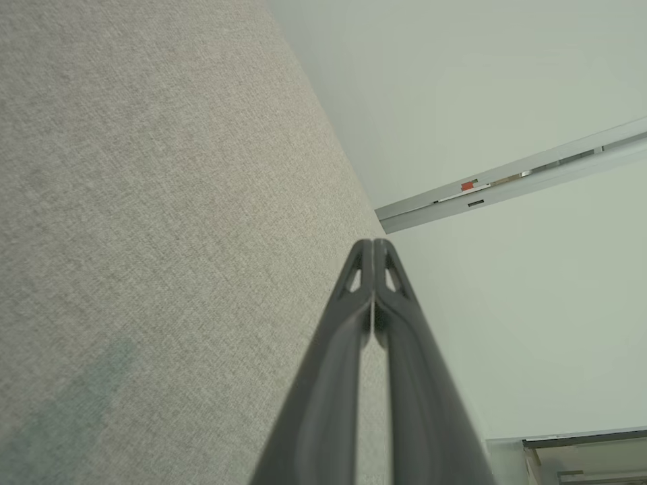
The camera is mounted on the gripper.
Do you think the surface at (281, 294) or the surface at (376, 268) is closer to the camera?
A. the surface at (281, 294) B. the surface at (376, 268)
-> B
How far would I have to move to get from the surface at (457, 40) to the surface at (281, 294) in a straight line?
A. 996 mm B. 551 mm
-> B
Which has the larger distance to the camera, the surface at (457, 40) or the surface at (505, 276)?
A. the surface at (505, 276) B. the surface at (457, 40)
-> A
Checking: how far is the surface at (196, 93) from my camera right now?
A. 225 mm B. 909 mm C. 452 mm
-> A
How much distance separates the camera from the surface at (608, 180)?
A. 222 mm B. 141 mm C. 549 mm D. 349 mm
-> C
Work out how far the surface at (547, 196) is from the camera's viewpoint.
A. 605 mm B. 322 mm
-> A
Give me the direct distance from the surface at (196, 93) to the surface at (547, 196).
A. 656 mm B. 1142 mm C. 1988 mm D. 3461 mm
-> A
